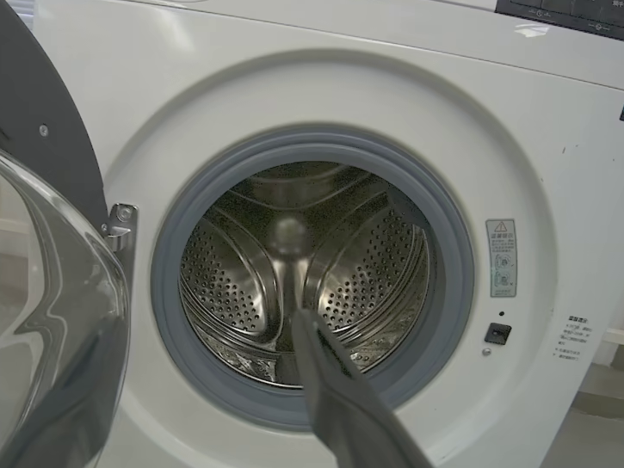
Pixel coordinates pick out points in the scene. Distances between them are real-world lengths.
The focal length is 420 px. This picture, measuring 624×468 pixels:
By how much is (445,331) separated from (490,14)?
0.924 ft

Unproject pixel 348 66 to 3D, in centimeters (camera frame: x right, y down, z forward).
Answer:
(2.8, -13.9, 37.4)

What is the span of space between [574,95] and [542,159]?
57 mm

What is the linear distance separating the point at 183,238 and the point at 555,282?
0.342 metres

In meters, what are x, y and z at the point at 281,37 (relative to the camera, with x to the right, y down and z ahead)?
(-0.026, -0.162, 0.358)

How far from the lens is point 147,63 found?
34.8 cm

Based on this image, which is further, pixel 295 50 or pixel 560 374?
pixel 560 374

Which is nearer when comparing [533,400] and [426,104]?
[426,104]

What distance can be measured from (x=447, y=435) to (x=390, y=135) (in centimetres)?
31.7

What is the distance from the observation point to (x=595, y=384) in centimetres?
139.8

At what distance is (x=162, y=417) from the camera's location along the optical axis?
0.434 meters

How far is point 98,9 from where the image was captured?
0.334m

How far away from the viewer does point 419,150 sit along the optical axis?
39.8 centimetres

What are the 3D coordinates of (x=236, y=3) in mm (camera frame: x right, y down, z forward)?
(-62, -191, 350)

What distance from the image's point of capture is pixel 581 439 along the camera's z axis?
3.890 feet

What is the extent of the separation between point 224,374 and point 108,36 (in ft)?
1.166

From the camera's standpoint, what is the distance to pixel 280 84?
37.1 centimetres

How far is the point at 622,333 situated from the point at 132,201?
143.2 cm

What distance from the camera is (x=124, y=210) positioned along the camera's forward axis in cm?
37.2

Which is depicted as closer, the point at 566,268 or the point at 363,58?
the point at 363,58

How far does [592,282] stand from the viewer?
434 millimetres
